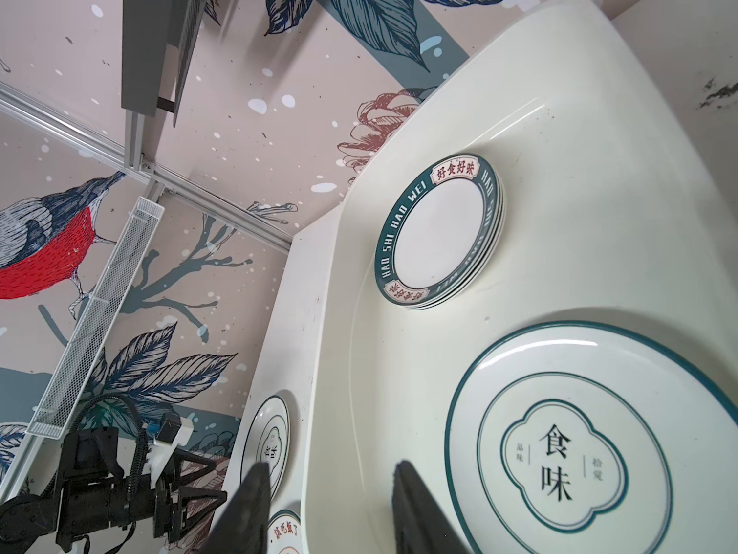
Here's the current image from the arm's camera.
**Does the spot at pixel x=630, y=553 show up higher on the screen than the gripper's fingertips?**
No.

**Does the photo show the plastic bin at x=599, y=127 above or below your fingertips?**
Above.

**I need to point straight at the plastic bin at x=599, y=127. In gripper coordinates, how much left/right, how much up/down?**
0.247 metres right, then 0.076 metres up.

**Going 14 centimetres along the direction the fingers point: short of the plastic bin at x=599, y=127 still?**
Yes.

